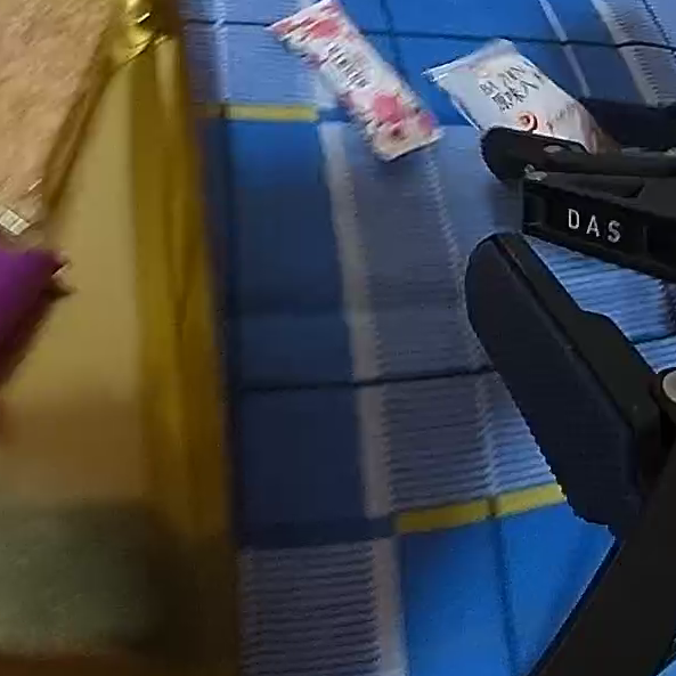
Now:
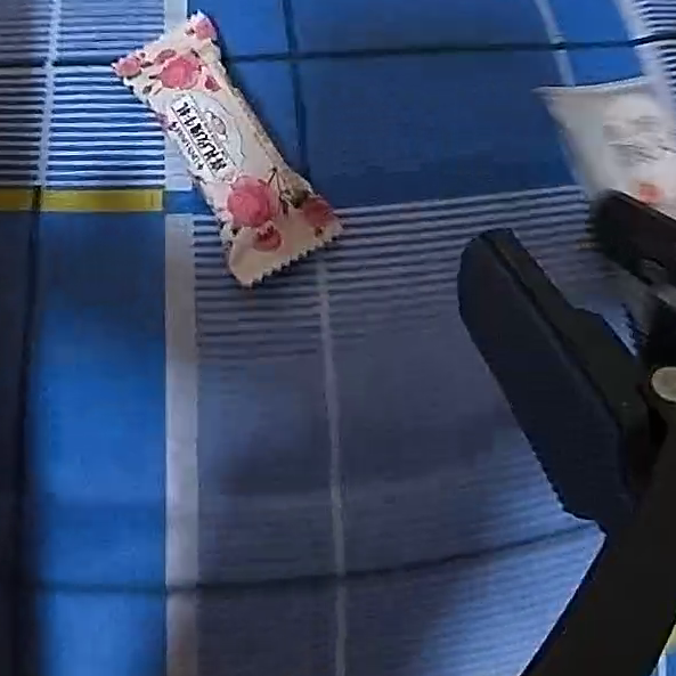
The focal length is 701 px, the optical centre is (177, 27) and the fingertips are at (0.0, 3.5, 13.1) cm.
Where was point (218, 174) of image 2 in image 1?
[363, 89]
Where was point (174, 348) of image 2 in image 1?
[339, 204]
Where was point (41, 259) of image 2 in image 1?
[231, 149]
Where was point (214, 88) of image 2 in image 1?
[352, 38]
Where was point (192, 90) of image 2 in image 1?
[336, 39]
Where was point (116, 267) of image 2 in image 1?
[287, 154]
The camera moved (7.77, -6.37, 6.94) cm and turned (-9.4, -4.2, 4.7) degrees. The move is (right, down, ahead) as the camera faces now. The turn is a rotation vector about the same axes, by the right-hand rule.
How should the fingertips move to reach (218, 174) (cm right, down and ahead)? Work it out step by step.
In image 1: (363, 89)
Lens distortion: small
Without the rotation = (363, 89) rotated by (9.4, 4.2, -4.7) degrees = (419, -44)
Disparity in y = -44 − 174 = -218 px
Pixels from centre = -44 − 27 = -71 px
Depth = (focal length × move down − pixels from centre × move ahead) / disparity = (701 × (-6.37) − (-71) × 6.94) / (-218) = (-4465.37 − (-492.74)) / (-218) = -3972.63 / (-218) = 18.2 cm
Right of the camera = (x − centre x) × depth / focal length = (218 − 177) × 18.2 / 701 = 1.1 cm
Down from the camera = (y − centre y) × depth / focal length = (174 − 27) × 18.2 / 701 = 3.8 cm
From the fingertips = (right, down, depth) − fingertips = (1.1, 3.8, 18.2) − (0.0, 3.5, 13.1) = (1.1, 0.3, 5.1) cm
Is that point where the fingertips would close? no
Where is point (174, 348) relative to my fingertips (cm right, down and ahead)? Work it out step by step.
In image 1: (339, 204)
Lens distortion: significant, but it mostly cancels in the depth
Without the rotation = (339, 204) rotated by (9.4, 4.2, -4.7) degrees = (399, 72)
Disparity in y = 72 − 348 = -276 px
Pixels from centre = 72 − 27 = 45 px
Depth = (focal length × move down − pixels from centre × move ahead) / disparity = (701 × (-6.37) − 45 × 6.94) / (-276) = (-4465.37 − 312.3) / (-276) = -4777.67 / (-276) = 17.3 cm
Right of the camera ≈ -0.1 cm
Down from the camera ≈ 8.5 cm
From the fingertips = (right, down, depth) − fingertips = (-0.1, 8.5, 17.3) − (0.0, 3.5, 13.1) = (-0.1, 5.0, 4.2) cm
Is that point where the fingertips would close? no
